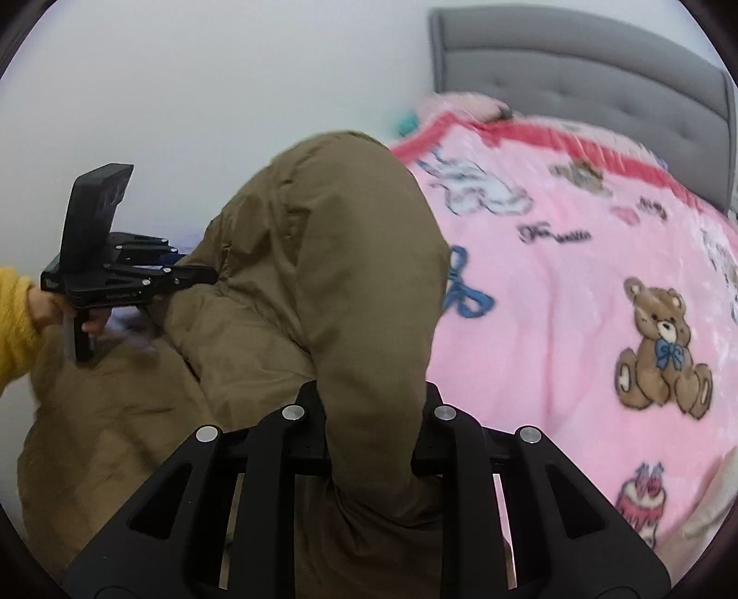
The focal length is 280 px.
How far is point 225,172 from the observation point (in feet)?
2.128

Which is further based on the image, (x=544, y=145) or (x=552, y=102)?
(x=552, y=102)

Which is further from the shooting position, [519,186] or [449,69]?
[449,69]

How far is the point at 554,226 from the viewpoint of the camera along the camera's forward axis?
0.400 metres

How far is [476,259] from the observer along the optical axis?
14.66 inches

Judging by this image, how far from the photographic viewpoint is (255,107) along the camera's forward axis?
2.032 ft

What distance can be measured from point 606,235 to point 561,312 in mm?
233

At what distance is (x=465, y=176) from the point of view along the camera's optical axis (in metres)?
0.571

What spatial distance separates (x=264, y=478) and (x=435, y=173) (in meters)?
0.662

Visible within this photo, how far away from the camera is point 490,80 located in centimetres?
90.1

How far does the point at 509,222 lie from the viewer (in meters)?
0.424

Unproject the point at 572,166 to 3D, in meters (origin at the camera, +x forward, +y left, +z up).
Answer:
(0.555, -0.550, 0.334)

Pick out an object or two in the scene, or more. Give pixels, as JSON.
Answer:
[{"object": "yellow sleeve", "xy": [14, 322]}]

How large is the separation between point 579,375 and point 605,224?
1.125ft

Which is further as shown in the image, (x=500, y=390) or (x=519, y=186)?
(x=519, y=186)

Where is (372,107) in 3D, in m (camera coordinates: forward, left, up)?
(0.916, -0.018, 0.699)

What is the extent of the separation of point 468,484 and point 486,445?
1.7cm

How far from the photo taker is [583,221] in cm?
39.2
